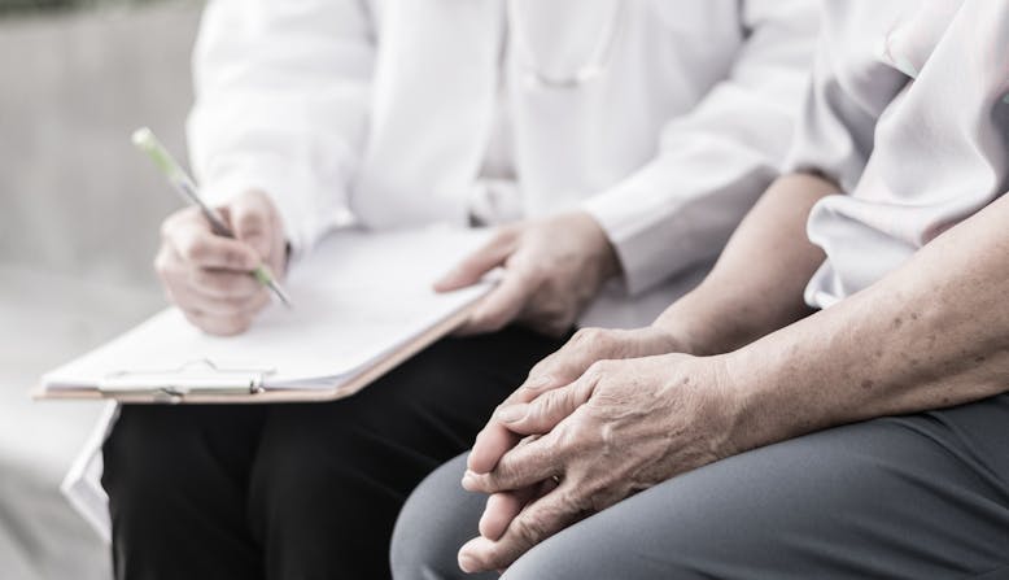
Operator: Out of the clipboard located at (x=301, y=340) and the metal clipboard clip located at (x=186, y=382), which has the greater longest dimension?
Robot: The clipboard
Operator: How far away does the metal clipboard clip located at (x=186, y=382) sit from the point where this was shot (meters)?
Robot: Approximately 1.20m
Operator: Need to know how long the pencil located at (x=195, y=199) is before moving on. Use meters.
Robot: Approximately 0.15m
